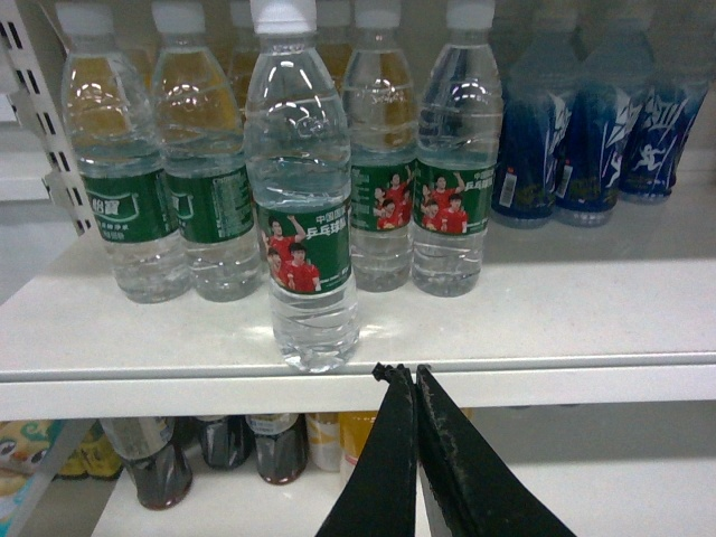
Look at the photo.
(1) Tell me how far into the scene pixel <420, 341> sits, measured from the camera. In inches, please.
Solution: 13.5 inches or so.
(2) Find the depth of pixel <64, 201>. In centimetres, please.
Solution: About 59.5 centimetres from the camera.
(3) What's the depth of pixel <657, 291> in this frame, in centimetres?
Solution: I'd say 39.7 centimetres.
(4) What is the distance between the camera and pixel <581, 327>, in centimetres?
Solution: Somewhere near 35.5 centimetres.
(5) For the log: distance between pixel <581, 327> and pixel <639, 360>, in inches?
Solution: roughly 1.8 inches
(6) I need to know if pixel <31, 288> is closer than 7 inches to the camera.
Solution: no
